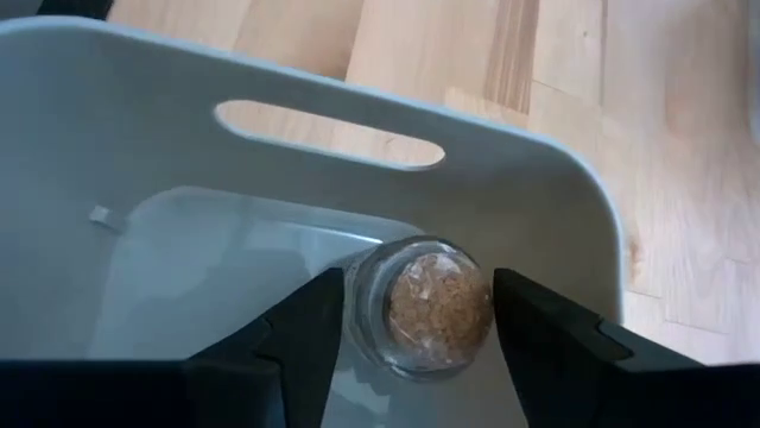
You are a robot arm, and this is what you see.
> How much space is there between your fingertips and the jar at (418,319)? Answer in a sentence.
From the end effector fingertips to the jar at (418,319) it is 1.7 cm.
